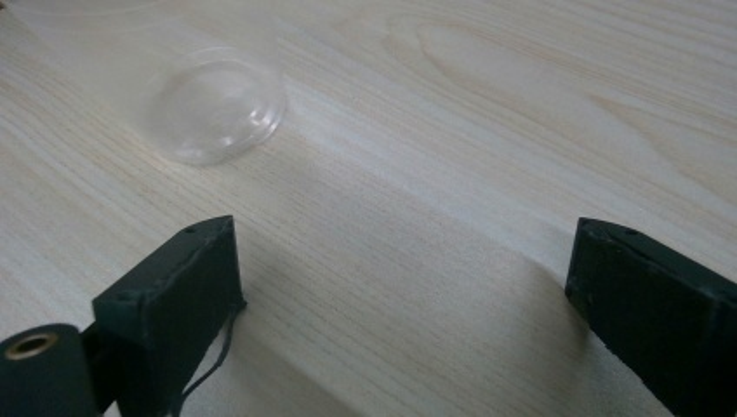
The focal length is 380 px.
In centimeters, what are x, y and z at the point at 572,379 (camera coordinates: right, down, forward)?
(4.9, 4.1, 8.9)

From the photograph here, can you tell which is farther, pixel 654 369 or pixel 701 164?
pixel 701 164

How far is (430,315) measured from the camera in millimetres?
97

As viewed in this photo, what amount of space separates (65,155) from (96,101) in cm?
2.4

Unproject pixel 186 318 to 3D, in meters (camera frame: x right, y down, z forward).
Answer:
(-0.031, 0.019, 0.064)

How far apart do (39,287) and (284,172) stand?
73 mm

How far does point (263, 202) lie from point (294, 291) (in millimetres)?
30

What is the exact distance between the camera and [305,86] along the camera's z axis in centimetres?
13.6

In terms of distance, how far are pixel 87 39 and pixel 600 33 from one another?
0.20 metres

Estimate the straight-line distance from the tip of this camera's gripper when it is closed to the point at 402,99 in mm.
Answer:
48

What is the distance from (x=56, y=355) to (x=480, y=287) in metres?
0.09

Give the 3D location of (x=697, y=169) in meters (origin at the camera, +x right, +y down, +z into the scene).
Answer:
(0.102, -0.012, 0.116)

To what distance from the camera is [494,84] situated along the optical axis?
5.28 inches

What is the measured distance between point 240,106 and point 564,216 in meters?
0.11

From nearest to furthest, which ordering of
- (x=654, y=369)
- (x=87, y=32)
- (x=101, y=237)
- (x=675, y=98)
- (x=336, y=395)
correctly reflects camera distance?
(x=654, y=369) → (x=336, y=395) → (x=101, y=237) → (x=675, y=98) → (x=87, y=32)

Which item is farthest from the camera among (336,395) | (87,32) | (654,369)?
(87,32)

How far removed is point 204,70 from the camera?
0.457 ft

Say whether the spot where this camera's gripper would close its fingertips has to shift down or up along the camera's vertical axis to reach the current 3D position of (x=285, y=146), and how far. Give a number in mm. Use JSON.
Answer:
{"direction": "up", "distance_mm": 26}

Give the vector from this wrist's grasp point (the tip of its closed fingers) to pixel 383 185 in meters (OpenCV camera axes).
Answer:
(-0.004, -0.014, 0.003)

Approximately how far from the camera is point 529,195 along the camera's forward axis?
112 millimetres

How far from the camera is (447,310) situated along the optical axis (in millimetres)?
97

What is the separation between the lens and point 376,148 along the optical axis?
0.399ft

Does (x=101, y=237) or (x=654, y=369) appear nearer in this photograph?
(x=654, y=369)

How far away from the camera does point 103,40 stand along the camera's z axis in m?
0.15

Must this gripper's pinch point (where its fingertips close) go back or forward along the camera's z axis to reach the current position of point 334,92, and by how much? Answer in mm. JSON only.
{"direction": "forward", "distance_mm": 21}

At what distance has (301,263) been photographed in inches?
4.09

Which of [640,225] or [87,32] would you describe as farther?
[87,32]
